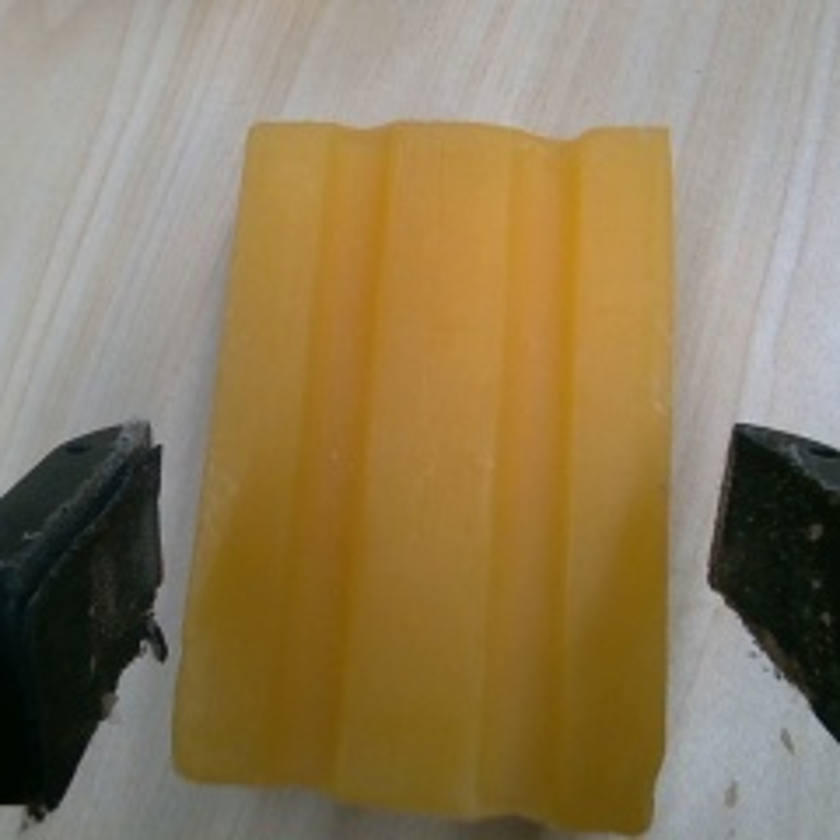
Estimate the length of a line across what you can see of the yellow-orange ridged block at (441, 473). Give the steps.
Real size ≈ 6.9 cm
Endpoints: (204, 465), (666, 482)
Size in pixels = √((666 - 204)² + (482 - 465)²) = 462 px
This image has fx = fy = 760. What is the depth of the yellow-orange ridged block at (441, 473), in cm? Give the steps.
Depth = focal length · real size / size in pixels = 760 · 6.9 / 462 = 11.4 cm
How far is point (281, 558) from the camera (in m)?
0.114
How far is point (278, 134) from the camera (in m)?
0.128
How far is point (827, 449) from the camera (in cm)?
8.6
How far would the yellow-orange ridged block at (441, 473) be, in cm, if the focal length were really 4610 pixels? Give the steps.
Depth = focal length · real size / size in pixels = 4610 · 6.9 / 462 = 68.9 cm
